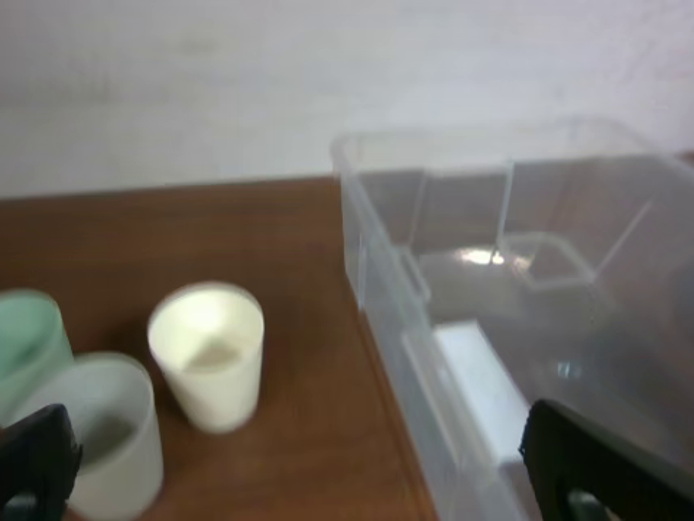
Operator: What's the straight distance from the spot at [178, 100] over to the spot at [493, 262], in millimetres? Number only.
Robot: 400
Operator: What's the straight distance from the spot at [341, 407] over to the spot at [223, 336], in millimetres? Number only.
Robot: 107
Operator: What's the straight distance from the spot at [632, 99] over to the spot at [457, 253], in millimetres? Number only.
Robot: 365
